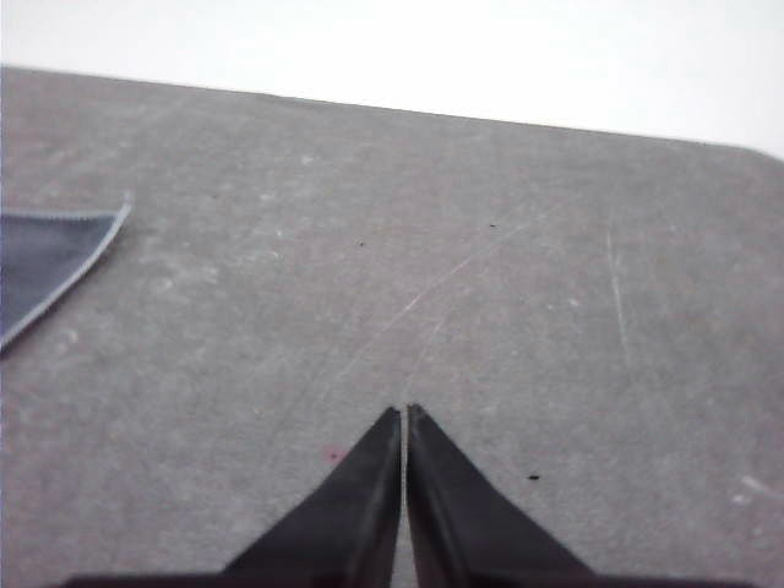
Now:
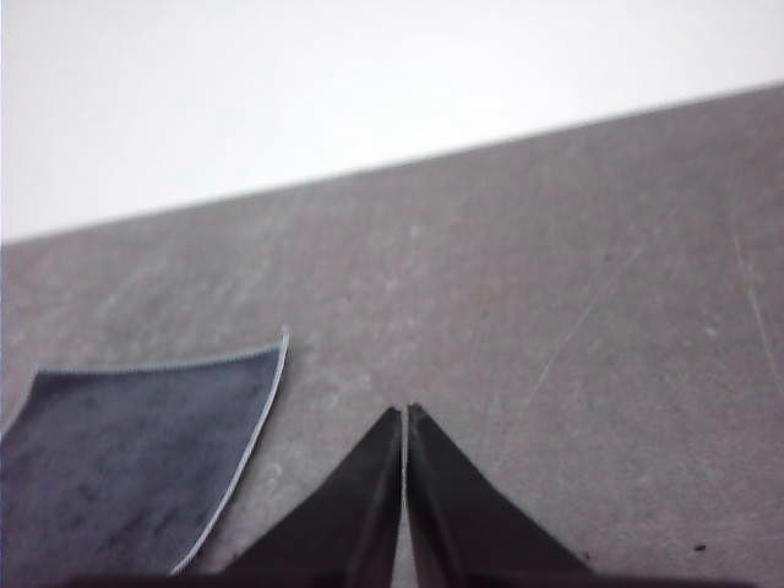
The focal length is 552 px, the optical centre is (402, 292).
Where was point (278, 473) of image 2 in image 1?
[72, 340]
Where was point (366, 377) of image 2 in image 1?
[213, 271]
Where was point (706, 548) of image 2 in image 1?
[539, 478]
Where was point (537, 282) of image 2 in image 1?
[421, 229]
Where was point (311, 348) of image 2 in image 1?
[154, 232]
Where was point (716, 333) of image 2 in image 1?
[578, 304]
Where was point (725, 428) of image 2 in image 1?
[573, 380]
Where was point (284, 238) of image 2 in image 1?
[155, 128]
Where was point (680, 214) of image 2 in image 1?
[564, 208]
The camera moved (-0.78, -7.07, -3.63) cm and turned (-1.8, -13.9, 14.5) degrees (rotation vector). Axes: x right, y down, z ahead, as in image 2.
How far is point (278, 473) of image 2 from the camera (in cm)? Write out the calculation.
In image 1: (72, 340)
Lens distortion: small
With the camera's turn undone = (72, 340) rotated by (1.8, 13.9, -14.5) degrees = (251, 376)
Parallax in y = 376 - 473 = -97 px
Pixels from centre = 376 - 292 = 84 px
Depth = (focal length × move down - pixels from centre × move ahead) / parallax = (552 × (-7.07) - 84 × (-3.63)) / (-97) = (-3902.64 - (-304.92)) / (-97) = -3597.72 / (-97) = 37.1 cm
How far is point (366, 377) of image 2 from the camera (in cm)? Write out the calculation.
In image 1: (213, 271)
Lens distortion: small
With the camera's turn undone = (213, 271) rotated by (1.8, 13.9, -14.5) degrees = (351, 284)
Parallax in y = 284 - 377 = -93 px
Pixels from centre = 284 - 292 = -8 px
Depth = (focal length × move down - pixels from centre × move ahead) / parallax = (552 × (-7.07) - (-8) × (-3.63)) / (-93) = (-3902.64 - 29.04) / (-93) = -3931.68 / (-93) = 42.3 cm
